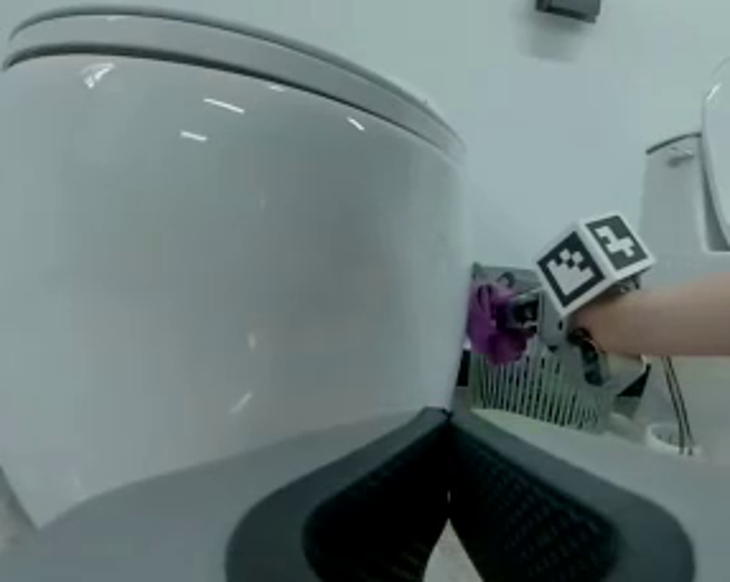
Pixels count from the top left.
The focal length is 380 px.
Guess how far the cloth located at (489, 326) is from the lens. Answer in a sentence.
The cloth located at (489, 326) sits 447 millimetres from the camera.
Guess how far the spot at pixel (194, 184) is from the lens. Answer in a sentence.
The spot at pixel (194, 184) sits 152 millimetres from the camera.
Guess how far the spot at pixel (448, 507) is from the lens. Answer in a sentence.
The spot at pixel (448, 507) sits 105 millimetres from the camera.
